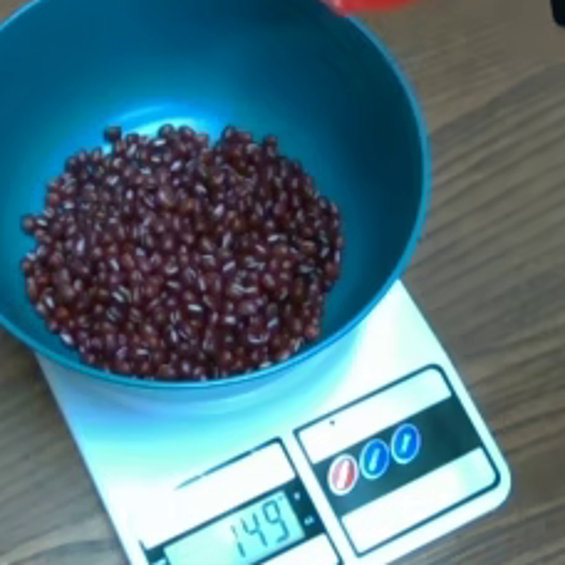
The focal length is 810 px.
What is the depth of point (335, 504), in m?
0.32
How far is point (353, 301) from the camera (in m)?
0.30
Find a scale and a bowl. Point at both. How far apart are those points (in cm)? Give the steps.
Scale: at (278, 481), depth ≈ 32.0 cm
Bowl: at (169, 40), depth ≈ 32.5 cm
Difference across the image ≈ 18.3 cm
Depth difference = 32.5 - 32.0 = 0.5 cm
Total distance = √(difference across the image² + depth difference²) = √(18.3² + 0.5²) = 18.3 cm
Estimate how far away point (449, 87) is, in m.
0.41
